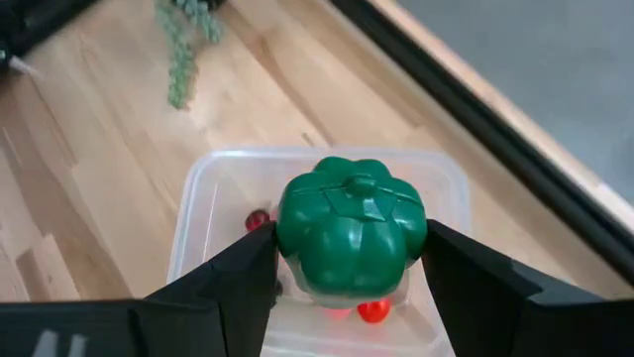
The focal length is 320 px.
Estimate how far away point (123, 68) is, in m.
0.356
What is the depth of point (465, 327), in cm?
7.9
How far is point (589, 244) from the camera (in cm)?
23.6
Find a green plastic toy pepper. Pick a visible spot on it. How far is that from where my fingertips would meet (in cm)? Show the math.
Where the fingertips would meet: pixel (354, 234), depth ≈ 10.9 cm
Green plastic toy pepper: pixel (351, 216), depth ≈ 9.0 cm
Ahead = object depth - fingertip depth = 9.0 - 10.9 = -1.9 cm
Right of the fingertips ≈ -0.3 cm
Down from the fingertips ≈ -0.8 cm
Distance = √(ahead² + right² + down²) = √((-1.9)² + (-0.3)² + (-0.8)²) = 2.1 cm
